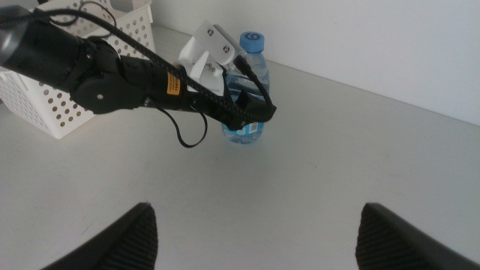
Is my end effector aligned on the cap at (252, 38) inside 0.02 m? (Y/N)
N

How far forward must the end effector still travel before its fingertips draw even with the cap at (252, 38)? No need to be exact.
0.34 m more.

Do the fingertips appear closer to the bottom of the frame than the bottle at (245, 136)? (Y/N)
Y.

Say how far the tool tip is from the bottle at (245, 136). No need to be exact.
That's about 0.39 m.

